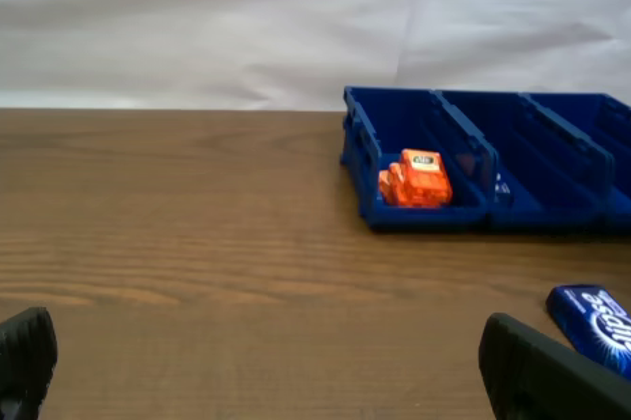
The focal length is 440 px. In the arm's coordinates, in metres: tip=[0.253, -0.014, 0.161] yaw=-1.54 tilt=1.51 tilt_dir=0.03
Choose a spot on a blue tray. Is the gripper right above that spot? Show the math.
Blue tray: pixel (599, 169)
Spot straight below the gripper: below the image
Offset right in the image ≈ 0.278 m
Offset up in the image ≈ 0.277 m
Image right, in the arm's axes = (cos(yaw), sin(yaw)) = (cos(-1.54), sin(-1.54)) = (0.031, -1.000)
Image up, in the arm's axes = (-sin(yaw), cos(yaw)) = (1.000, 0.031)
Move = offset right × image right + offset up × image up = 0.278 × (0.031, -1.000) + 0.277 × (1.000, 0.031) = (0.286, -0.269) m
Goal = tip + move = (0.253, -0.014) + (0.286, -0.269) = (0.539, -0.283) m
Length of the move = √(0.286² + (-0.269)²) = 0.393 m
Lined up (within 0.02 m)? 0.393 ≥ 0.02, so no
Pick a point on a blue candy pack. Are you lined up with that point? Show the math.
Blue candy pack: pixel (608, 337)
Spot straight below the gripper: below the image
Offset right in the image ≈ 0.215 m
Offset up in the image ≈ 0.131 m
Image right, in the arm's axes = (cos(yaw), sin(yaw)) = (cos(-1.54), sin(-1.54)) = (0.031, -1.000)
Image up, in the arm's axes = (-sin(yaw), cos(yaw)) = (1.000, 0.031)
Move = offset right × image right + offset up × image up = 0.215 × (0.031, -1.000) + 0.131 × (1.000, 0.031) = (0.138, -0.211) m
Goal = tip + move = (0.253, -0.014) + (0.138, -0.211) = (0.391, -0.225) m
Length of the move = √(0.138² + (-0.211)²) = 0.252 m
Lined up (within 0.02 m)? 0.252 ≥ 0.02, so no
